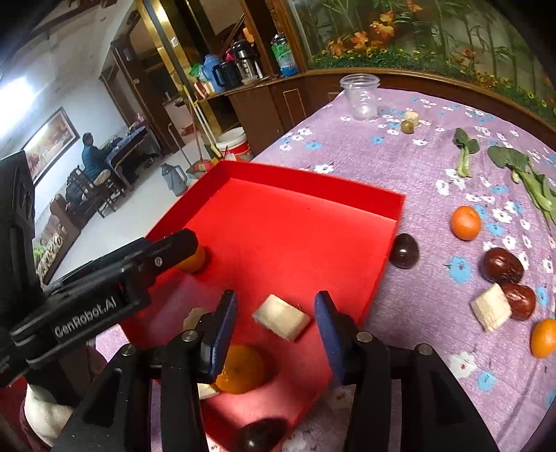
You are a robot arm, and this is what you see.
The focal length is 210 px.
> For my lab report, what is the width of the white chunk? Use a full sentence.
The white chunk is roughly 2.2 cm across.
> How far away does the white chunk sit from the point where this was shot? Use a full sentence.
The image puts the white chunk at a depth of 13.4 cm.
